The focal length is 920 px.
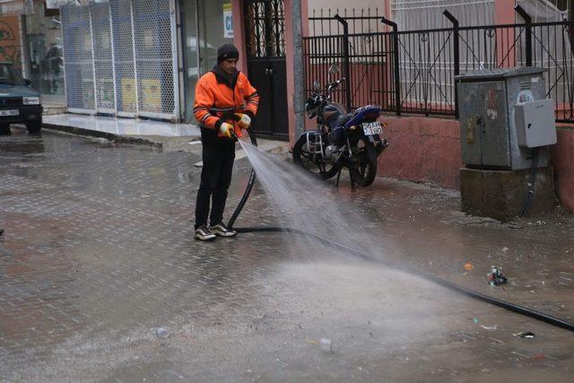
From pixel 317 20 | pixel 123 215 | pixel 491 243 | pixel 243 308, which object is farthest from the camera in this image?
pixel 317 20

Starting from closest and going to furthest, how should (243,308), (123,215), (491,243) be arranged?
(243,308)
(491,243)
(123,215)

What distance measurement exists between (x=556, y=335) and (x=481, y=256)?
2066mm

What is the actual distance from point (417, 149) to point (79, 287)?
531 centimetres

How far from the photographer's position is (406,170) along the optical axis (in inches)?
445

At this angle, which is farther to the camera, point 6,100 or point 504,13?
point 6,100

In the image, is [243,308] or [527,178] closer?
[243,308]

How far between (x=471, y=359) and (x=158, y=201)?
20.5 feet

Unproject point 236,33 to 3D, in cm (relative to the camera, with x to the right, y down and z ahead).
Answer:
(-86, -269, 1559)

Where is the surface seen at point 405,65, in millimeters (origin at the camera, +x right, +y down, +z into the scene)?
(1567, -1656, 12070)

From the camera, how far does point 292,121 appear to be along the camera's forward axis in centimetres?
1403

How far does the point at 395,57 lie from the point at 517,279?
5.13m

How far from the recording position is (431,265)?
24.0 feet

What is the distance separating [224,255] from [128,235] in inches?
56.0

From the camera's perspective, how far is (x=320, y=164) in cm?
1177

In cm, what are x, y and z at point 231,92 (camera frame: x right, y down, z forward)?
(-50, -90, 834)

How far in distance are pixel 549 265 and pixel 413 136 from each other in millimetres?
4104

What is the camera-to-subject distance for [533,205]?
867cm

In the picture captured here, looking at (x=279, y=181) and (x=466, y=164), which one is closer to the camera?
(x=466, y=164)

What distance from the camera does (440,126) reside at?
416 inches

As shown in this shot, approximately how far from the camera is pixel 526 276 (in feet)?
22.7

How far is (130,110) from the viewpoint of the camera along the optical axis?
21.2 metres

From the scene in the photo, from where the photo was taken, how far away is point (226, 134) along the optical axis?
7953mm
